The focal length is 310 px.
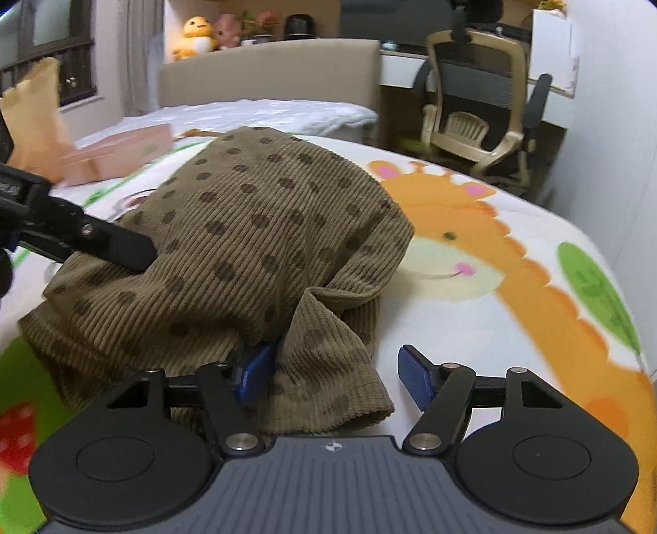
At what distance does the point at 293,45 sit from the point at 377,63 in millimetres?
421

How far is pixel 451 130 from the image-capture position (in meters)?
1.101

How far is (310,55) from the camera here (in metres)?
1.237

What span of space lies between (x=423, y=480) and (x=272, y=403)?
94 millimetres

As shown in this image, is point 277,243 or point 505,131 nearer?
point 277,243

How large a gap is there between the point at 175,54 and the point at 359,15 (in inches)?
48.84

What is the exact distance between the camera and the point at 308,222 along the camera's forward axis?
0.558 feet

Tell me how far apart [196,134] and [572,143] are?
4.726 ft

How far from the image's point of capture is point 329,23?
1.522 meters

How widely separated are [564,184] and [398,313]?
1356 mm

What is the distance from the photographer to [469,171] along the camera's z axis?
1075 millimetres

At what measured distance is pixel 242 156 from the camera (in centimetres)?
18.1

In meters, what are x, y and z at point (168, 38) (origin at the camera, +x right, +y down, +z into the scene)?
(-1.093, -1.569, 1.492)

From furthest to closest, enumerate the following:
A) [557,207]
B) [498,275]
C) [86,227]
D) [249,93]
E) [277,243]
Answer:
[249,93], [557,207], [498,275], [277,243], [86,227]

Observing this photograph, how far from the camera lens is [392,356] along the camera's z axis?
0.175 m

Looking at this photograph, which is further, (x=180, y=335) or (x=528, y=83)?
(x=528, y=83)

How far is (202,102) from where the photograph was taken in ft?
5.117

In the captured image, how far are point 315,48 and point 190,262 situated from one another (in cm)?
149.6

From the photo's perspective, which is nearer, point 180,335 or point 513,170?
point 180,335

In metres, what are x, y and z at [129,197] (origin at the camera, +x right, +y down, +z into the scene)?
(-0.275, -0.099, 0.362)

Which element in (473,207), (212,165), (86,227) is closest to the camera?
(86,227)

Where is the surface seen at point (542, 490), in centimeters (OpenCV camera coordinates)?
(3.8, 3.9, 3.5)

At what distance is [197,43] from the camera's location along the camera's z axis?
5.119 feet
